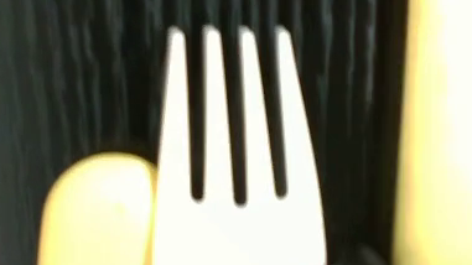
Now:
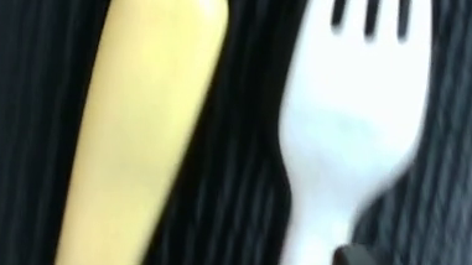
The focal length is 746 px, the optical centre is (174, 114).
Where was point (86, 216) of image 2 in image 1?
out of view
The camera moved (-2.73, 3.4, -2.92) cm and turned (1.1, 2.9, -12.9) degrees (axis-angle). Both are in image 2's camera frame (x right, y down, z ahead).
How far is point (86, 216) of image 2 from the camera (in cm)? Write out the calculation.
In image 1: out of view, so can't triangulate
Depth ≈ 15.1 cm
